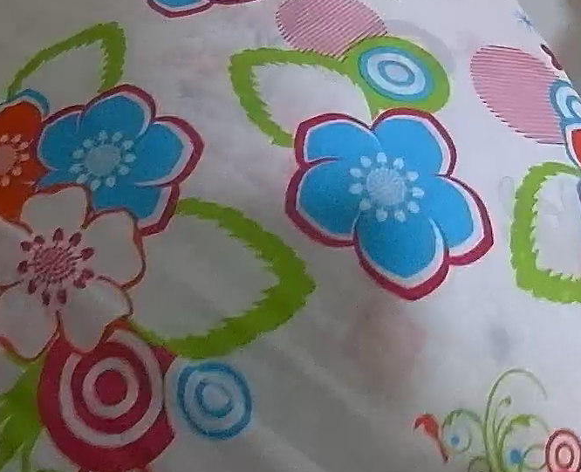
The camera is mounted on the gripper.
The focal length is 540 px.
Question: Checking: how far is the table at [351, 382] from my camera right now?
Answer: Approx. 17.3 centimetres.

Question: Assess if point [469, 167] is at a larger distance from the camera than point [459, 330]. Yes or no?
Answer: Yes.

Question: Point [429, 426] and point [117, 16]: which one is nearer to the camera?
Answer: Point [429, 426].

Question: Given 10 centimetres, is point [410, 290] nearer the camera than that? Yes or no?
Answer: No.

